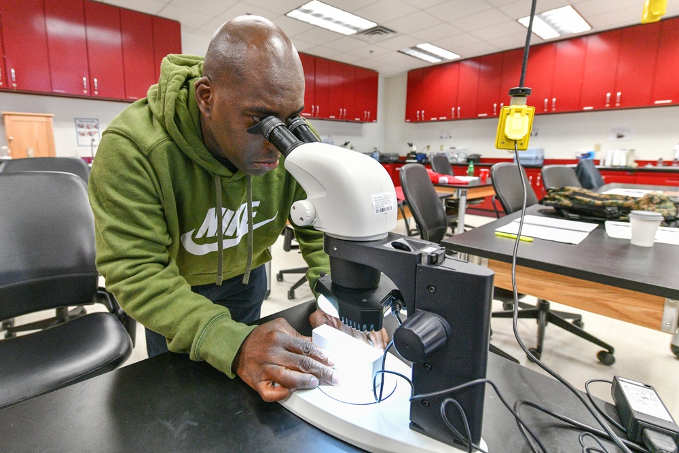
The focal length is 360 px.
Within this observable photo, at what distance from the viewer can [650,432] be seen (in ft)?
1.46

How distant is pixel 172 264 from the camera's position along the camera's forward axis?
66 cm

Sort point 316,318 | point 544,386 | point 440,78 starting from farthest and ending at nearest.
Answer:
point 440,78 > point 316,318 > point 544,386

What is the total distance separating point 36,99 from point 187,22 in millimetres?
2016

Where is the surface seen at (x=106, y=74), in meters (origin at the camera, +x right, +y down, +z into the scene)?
(-2.74, -1.79, 4.18)

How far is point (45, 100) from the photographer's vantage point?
4168 mm

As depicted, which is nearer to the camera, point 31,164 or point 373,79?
point 31,164

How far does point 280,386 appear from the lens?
496 mm

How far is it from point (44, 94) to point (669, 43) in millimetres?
7499

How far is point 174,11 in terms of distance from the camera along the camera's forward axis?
426 centimetres

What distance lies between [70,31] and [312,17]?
2726mm

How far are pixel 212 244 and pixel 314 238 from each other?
265 millimetres

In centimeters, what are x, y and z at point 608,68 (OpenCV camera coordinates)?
(364, -213, 481)

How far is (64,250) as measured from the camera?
1.19 metres

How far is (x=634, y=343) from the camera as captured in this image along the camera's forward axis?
1.96 metres

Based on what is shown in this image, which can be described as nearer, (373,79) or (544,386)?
(544,386)

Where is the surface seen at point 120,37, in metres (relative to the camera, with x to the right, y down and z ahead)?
(-2.61, -2.25, 4.23)

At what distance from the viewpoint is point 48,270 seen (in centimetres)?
115

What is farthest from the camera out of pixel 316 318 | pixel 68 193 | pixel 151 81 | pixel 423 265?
pixel 151 81

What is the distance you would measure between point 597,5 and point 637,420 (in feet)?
16.5

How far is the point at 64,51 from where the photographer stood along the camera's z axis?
12.8 feet

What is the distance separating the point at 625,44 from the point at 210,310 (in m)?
6.19
